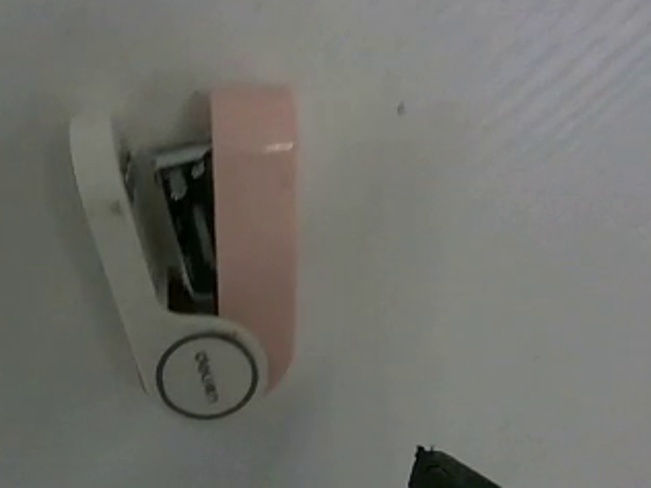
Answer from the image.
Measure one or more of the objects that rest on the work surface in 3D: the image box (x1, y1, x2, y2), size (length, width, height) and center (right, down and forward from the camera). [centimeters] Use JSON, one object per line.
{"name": "pink and white stapler", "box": [70, 86, 299, 420], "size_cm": [6.2, 4.0, 2.5], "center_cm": [-2.4, 0.1, 16.5]}

